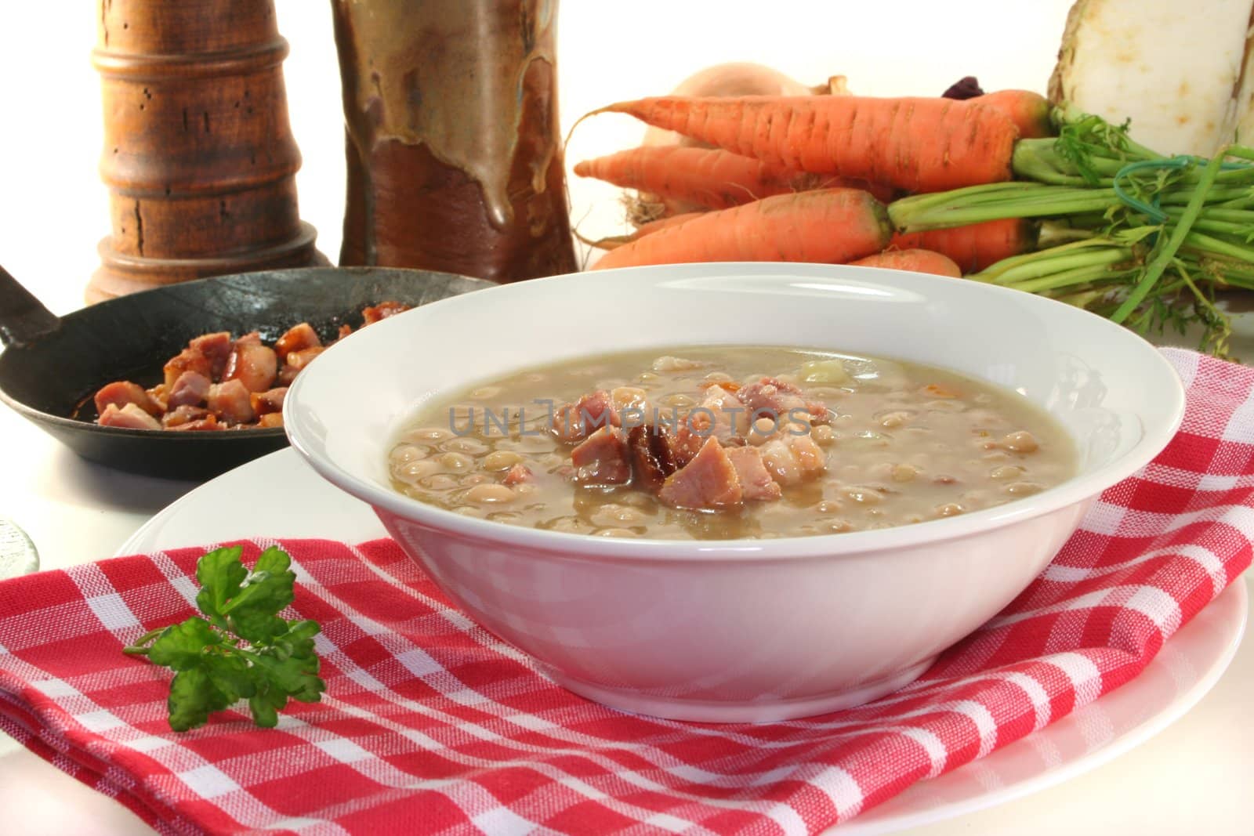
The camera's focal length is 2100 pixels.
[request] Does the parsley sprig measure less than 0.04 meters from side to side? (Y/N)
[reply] N
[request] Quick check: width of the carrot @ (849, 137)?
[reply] 0.033 meters
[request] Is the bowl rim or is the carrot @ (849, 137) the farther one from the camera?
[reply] The carrot
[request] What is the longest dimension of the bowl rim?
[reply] 0.188 meters
